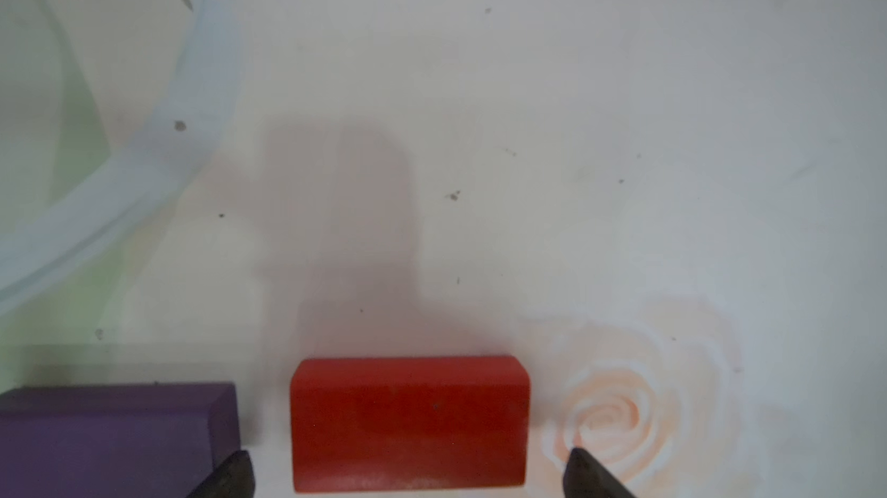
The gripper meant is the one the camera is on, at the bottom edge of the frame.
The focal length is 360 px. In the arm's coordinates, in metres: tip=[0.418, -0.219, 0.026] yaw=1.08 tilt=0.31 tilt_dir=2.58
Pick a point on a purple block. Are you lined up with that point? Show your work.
Purple block: at (74, 454)
Where the gripper would land: (413, 472)
Gap right in the picture ≈ -0.087 m
Gap up in the picture ≈ 0.007 m
Picture right, in the arm's axes = (cos(yaw), sin(yaw)) = (cos(1.08), sin(1.08)) = (0.471, 0.882)
Picture up, in the arm's axes = (-sin(yaw), cos(yaw)) = (-0.882, 0.471)
Move = gap right × picture right + gap up × picture up = -0.087 × (0.471, 0.882) + 0.007 × (-0.882, 0.471) = (-0.047, -0.073) m
Goal = tip + move = (0.418, -0.219) + (-0.047, -0.073) = (0.371, -0.292) m
Distance to move = √((-0.047)² + (-0.073)²) = 0.087 m
Lined up (within 0.02 m)? 0.087 ≥ 0.02, so no
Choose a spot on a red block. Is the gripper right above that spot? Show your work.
Red block: at (394, 423)
Where the gripper would land: (413, 472)
Gap right in the picture ≈ -0.005 m
Gap up in the picture ≈ 0.014 m
Picture right, in the arm's axes = (cos(yaw), sin(yaw)) = (cos(1.08), sin(1.08)) = (0.471, 0.882)
Picture up, in the arm's axes = (-sin(yaw), cos(yaw)) = (-0.882, 0.471)
Move = gap right × picture right + gap up × picture up = -0.005 × (0.471, 0.882) + 0.014 × (-0.882, 0.471) = (-0.015, 0.002) m
Goal = tip + move = (0.418, -0.219) + (-0.015, 0.002) = (0.403, -0.217) m
Distance to move = √((-0.015)² + 0.002²) = 0.015 m
Lined up (within 0.02 m)? 0.015 < 0.02, so yes
